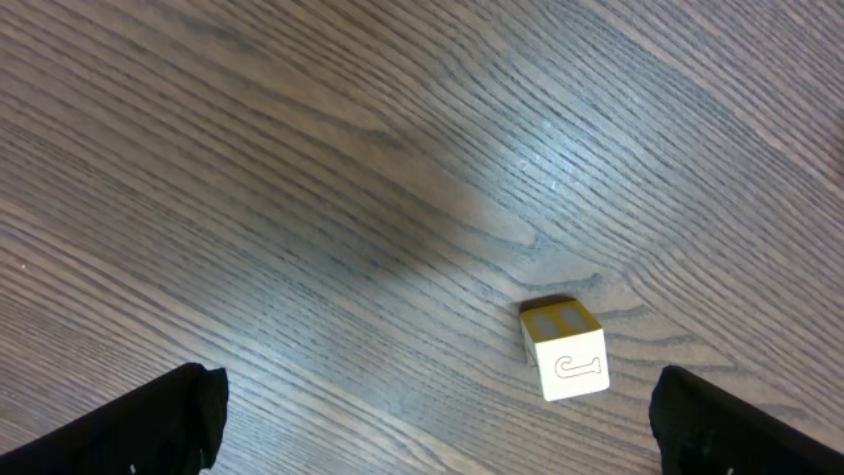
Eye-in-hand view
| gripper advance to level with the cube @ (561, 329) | 3.1 inches. |
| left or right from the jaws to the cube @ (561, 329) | Right. |
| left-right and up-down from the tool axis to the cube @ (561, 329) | Right by 2.4 inches, then down by 1.8 inches. |
